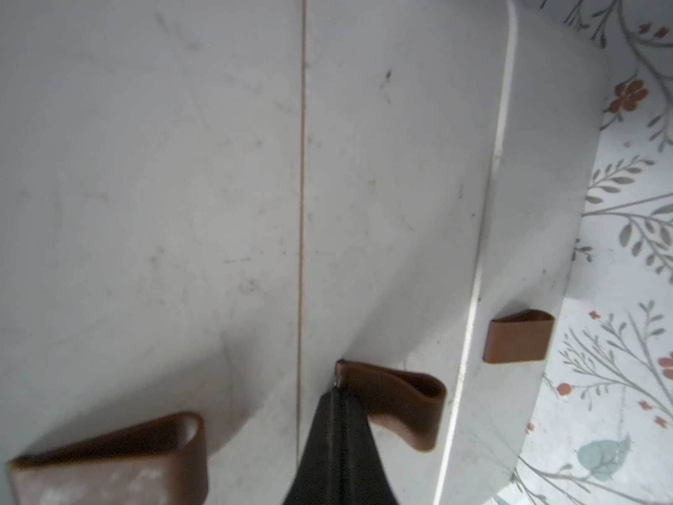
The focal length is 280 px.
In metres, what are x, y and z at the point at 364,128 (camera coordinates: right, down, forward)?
(0.008, -0.032, 0.079)

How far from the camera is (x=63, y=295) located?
0.191 ft

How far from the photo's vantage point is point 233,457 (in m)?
0.086

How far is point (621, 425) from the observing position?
5.35 inches

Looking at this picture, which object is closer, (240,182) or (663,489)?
(240,182)

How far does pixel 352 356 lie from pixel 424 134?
7.2cm

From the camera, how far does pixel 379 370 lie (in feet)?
0.308

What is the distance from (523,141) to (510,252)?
43mm

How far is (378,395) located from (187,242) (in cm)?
7.2

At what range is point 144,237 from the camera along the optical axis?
2.45 inches

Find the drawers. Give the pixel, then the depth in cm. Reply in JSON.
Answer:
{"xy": [389, 197], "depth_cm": 8.8}

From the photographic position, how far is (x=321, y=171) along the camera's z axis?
0.076 meters

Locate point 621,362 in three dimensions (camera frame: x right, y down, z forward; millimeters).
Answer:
(138, 49, 133)

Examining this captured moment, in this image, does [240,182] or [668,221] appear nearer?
[240,182]

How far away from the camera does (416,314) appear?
10.6 cm

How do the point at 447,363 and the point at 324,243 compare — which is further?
the point at 447,363

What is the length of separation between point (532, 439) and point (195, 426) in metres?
0.200

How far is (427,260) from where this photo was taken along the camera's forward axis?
0.102 meters
